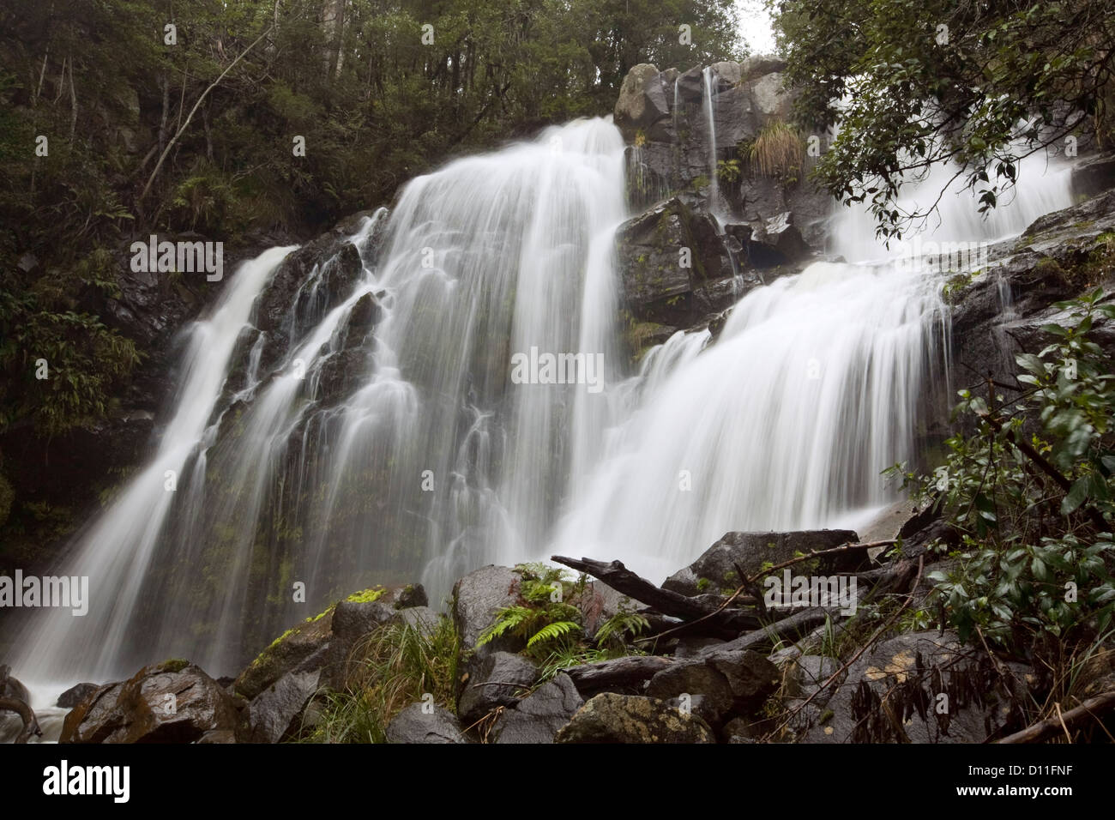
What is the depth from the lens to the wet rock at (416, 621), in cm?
524.2
